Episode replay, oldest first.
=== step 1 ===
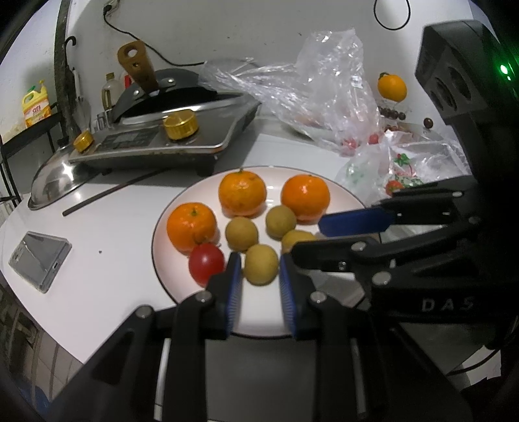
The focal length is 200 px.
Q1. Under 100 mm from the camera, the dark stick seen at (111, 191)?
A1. Nope

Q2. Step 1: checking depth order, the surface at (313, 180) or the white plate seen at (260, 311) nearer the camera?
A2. white plate seen at (260, 311)

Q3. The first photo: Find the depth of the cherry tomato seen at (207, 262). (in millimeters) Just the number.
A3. 118

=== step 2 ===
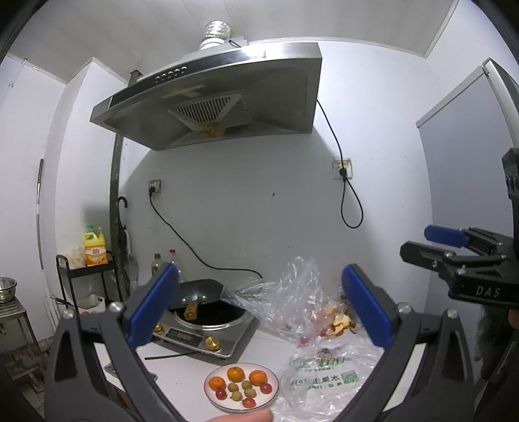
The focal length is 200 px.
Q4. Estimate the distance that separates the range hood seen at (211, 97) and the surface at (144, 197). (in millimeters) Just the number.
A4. 732

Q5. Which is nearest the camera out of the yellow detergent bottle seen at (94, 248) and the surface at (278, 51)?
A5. surface at (278, 51)

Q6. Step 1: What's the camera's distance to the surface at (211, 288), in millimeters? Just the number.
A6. 86

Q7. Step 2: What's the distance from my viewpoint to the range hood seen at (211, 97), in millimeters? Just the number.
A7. 658

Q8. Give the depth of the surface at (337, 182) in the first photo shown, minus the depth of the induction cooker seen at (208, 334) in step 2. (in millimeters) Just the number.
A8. -268

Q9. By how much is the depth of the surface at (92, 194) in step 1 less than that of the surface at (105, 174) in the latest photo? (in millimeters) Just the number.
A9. 772

